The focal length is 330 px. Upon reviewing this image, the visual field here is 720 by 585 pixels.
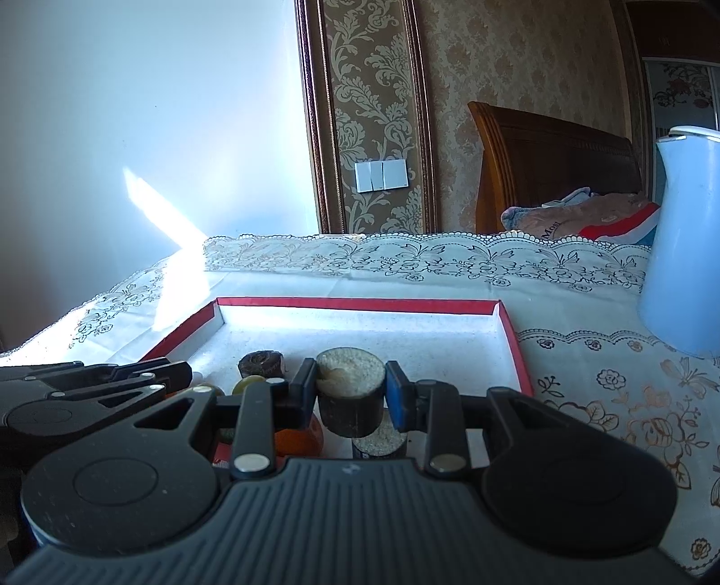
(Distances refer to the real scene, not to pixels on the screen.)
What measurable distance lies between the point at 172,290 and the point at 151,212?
45.3 cm

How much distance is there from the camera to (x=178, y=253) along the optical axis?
0.735 m

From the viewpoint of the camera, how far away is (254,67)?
2.528ft

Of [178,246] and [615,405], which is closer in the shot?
[615,405]

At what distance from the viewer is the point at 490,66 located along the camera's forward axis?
106.2cm

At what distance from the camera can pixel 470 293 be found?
0.400 meters

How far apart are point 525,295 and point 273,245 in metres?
0.501

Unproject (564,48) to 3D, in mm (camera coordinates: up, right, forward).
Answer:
(1298, 1183, 1203)

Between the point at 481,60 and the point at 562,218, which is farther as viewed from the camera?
the point at 481,60

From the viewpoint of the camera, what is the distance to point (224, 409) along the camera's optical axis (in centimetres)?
8.5

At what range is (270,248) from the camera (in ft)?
2.209

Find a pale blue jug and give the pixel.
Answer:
(684, 234)

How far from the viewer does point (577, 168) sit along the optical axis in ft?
4.228

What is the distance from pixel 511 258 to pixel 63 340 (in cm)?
72.3

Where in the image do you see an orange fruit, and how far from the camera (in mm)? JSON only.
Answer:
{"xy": [299, 439], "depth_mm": 179}

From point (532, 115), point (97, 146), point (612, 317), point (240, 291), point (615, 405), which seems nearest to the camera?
point (615, 405)

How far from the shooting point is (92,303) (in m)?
0.496

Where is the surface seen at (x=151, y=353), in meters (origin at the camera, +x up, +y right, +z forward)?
(-0.066, -0.191, 0.279)

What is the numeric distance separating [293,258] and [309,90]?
0.523 meters
